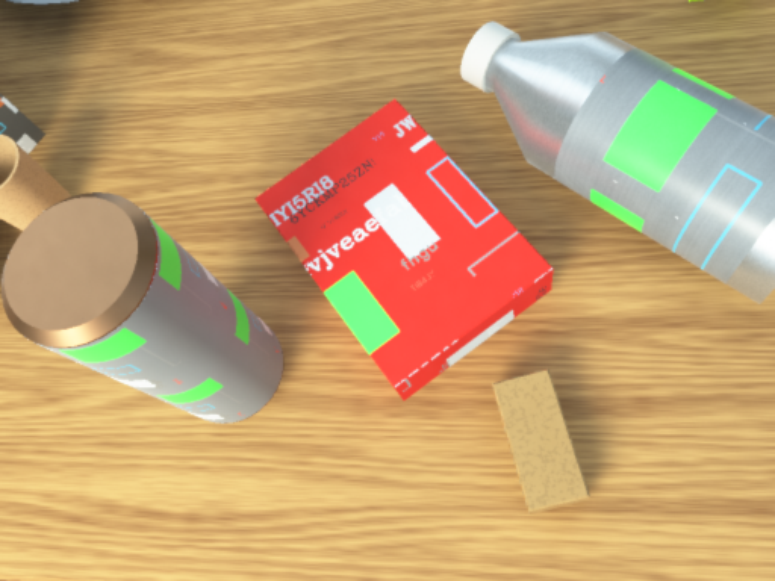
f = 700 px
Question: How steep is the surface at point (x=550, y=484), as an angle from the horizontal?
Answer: approx. 0 deg

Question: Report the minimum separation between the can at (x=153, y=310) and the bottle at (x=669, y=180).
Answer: approx. 142 mm

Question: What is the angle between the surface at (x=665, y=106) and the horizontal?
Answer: approx. 2 deg

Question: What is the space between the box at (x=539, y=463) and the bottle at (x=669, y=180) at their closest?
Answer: approx. 72 mm

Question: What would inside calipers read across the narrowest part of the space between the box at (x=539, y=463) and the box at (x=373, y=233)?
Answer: approx. 21 mm

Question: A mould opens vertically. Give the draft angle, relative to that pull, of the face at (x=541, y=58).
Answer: approx. 58 deg

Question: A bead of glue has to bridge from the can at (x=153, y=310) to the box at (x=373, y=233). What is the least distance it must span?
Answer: approx. 31 mm

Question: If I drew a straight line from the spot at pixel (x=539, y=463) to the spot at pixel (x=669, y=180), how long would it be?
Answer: approx. 123 mm

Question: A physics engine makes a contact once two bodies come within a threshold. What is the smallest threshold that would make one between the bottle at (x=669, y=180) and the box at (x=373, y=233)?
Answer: approx. 26 mm

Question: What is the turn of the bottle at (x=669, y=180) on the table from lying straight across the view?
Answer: approx. 41 deg

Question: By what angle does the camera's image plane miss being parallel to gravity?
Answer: approx. 67 deg

